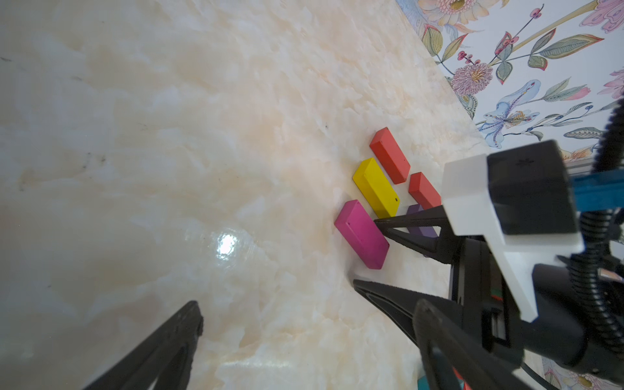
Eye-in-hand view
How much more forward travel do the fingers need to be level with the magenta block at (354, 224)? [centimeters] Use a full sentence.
Looking down the gripper's axis, the fingertips are behind the magenta block at (354, 224) by 10cm.
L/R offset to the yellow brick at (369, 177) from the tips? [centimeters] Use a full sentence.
Seen from the wrist camera, the yellow brick at (369, 177) is offset from the fingertips by 6cm right.
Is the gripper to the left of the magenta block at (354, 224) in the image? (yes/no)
Yes.
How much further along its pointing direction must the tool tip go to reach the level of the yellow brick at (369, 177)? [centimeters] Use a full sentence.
Projected onto the approach axis, the distance from the fingertips to the yellow brick at (369, 177) comes to 14cm.
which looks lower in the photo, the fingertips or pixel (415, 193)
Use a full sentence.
In the photo, the fingertips appear lower than pixel (415, 193).
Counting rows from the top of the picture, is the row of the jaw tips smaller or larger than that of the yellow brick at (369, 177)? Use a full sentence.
The row number is larger for the jaw tips.
